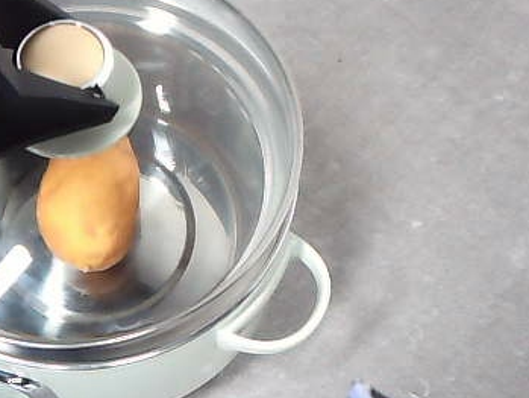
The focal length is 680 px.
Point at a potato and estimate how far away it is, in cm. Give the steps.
Position in the image: (88, 193)
Edges: (37, 204), (137, 204)
Size in the image = 137 - 37 = 100 px
Physical size ~ 6.0 cm
Depth = focal length * physical size / size in the image = 680 * 6.0 / 100 = 40.8 cm
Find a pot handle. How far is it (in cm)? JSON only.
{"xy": [228, 336], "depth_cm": 35.6}
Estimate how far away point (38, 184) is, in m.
0.458
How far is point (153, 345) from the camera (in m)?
0.337
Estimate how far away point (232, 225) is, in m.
0.438
